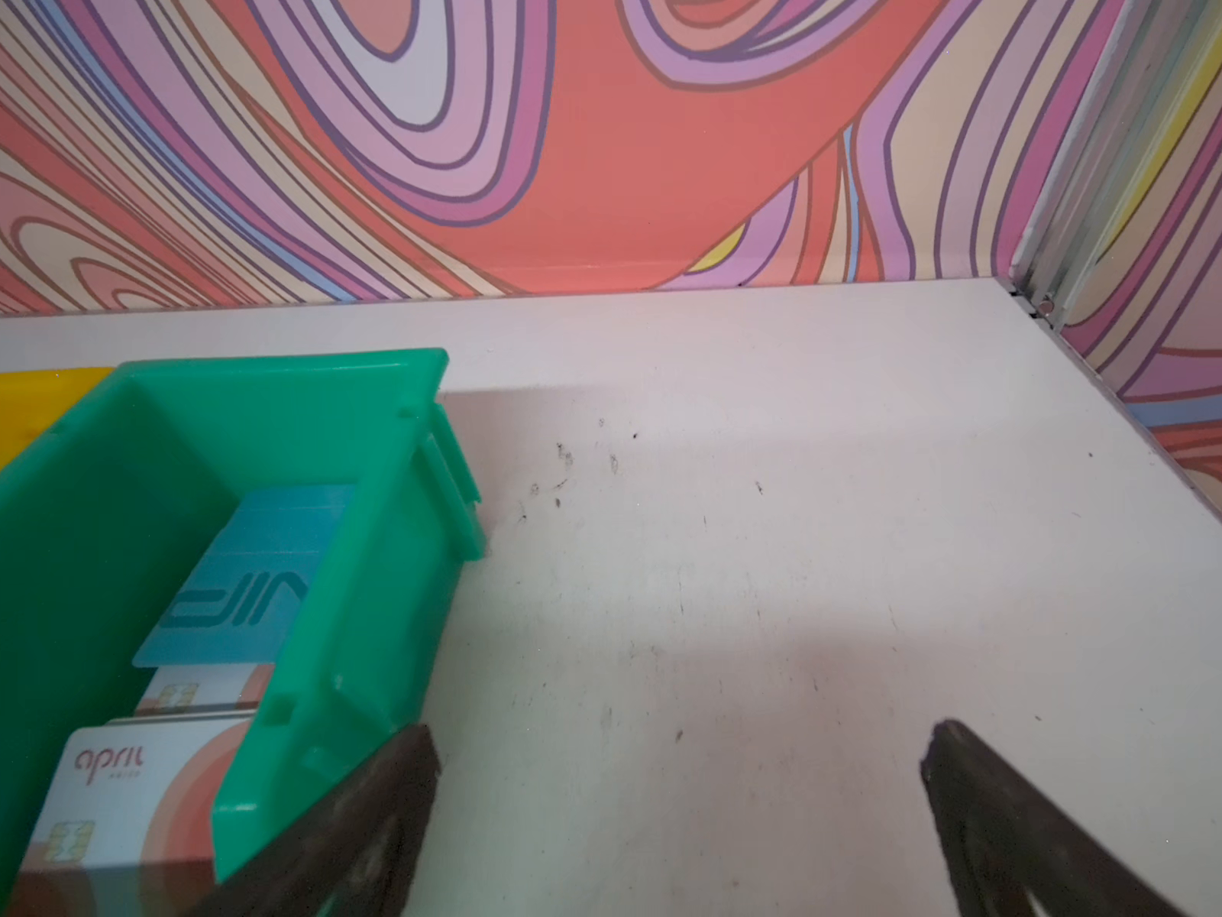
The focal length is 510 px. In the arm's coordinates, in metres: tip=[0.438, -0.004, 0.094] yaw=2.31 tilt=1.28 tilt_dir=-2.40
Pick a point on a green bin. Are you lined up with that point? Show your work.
Green bin: at (101, 513)
Where the gripper would land if it went straight down: (681, 859)
Offset right in the image ≈ -0.189 m
Offset up in the image ≈ 0.079 m
Image right, in the arm's axes = (cos(yaw), sin(yaw)) = (cos(2.31), sin(2.31)) = (-0.674, 0.739)
Image up, in the arm's axes = (-sin(yaw), cos(yaw)) = (-0.739, -0.674)
Move = offset right · image right + offset up · image up = -0.189 · (-0.674, 0.739) + 0.079 · (-0.739, -0.674) = (0.069, -0.193) m
Target = tip + move = (0.438, -0.004) + (0.069, -0.193) = (0.507, -0.197) m
Length of the move = √(0.069² + (-0.193)²) = 0.205 m
Lined up (within 0.02 m)? 0.205 ≥ 0.02, so no
